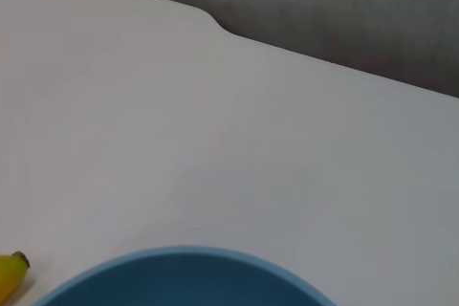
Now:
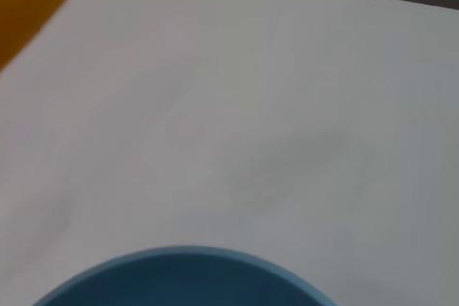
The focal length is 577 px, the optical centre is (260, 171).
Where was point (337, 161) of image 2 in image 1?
[272, 214]
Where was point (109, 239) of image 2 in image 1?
[48, 276]
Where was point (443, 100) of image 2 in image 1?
[373, 165]
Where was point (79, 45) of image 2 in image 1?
[38, 81]
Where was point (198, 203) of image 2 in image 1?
[138, 246]
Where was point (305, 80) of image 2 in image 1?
[251, 135]
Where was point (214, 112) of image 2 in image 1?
[163, 158]
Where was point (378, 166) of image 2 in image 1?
[309, 223]
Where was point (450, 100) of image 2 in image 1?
[380, 166]
